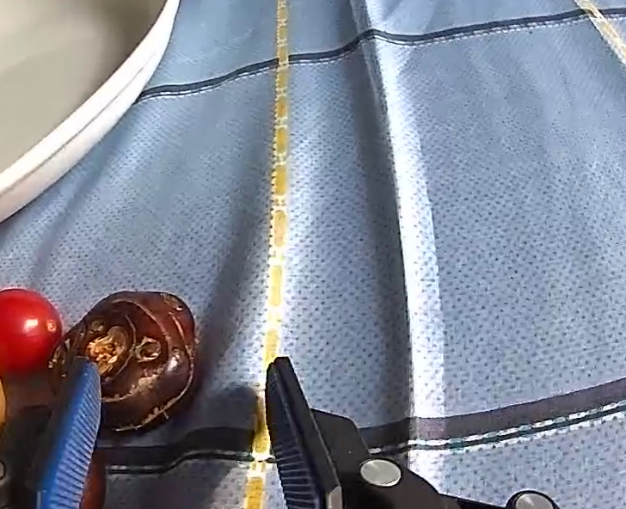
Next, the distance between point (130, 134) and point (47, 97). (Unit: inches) 3 in.
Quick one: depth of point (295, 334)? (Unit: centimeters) 15 cm.
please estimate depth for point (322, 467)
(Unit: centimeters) 8 cm.
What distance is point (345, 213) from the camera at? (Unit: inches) 7 in.
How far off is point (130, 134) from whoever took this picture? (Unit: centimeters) 21 cm.
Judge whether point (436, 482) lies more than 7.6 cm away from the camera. Yes.
